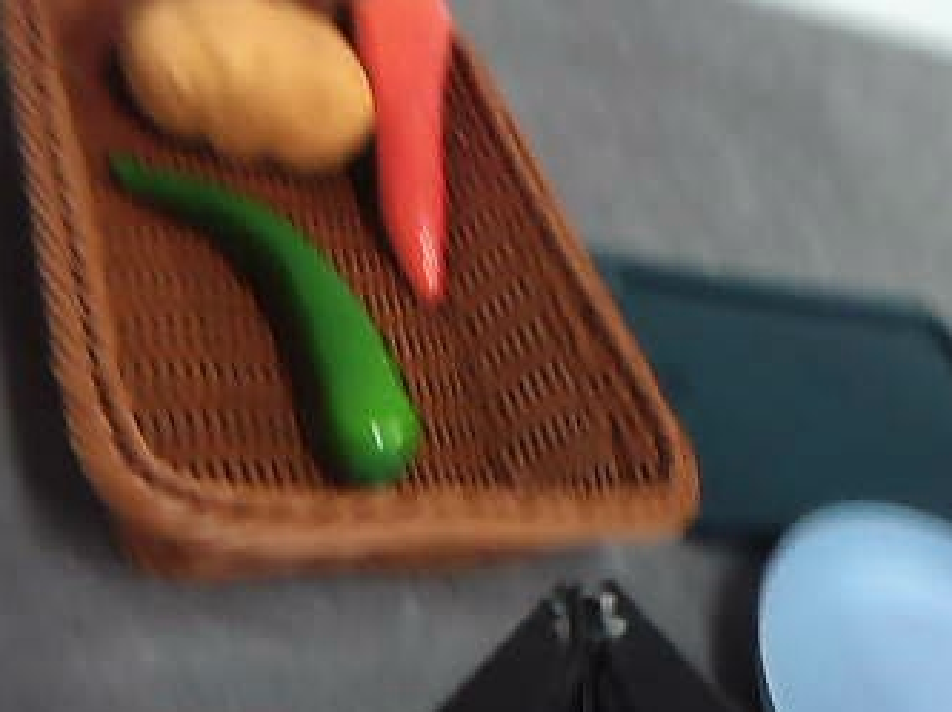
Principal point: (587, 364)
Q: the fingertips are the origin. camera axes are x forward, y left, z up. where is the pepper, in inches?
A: 11.7, 3.9, 1.8
